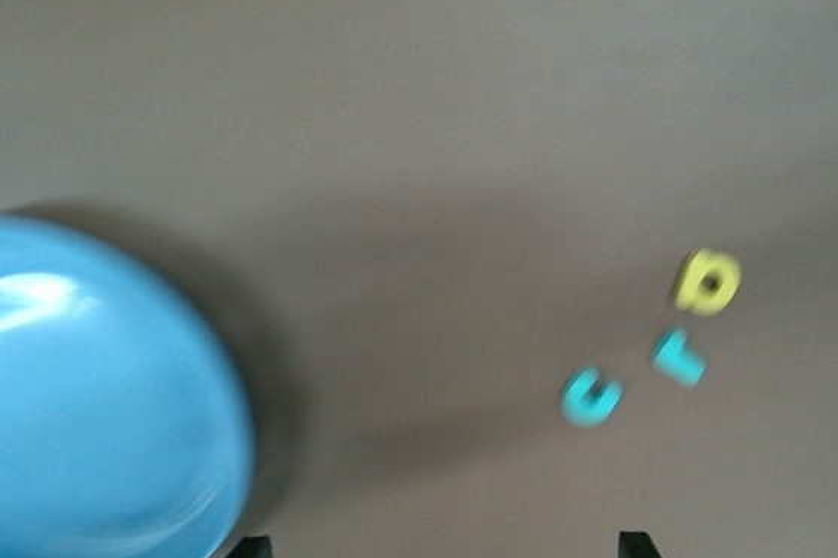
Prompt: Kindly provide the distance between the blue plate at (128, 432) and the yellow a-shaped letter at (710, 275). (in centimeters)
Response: 29.5

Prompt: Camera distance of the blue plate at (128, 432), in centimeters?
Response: 28.9

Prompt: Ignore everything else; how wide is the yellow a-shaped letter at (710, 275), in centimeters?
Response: 2.7

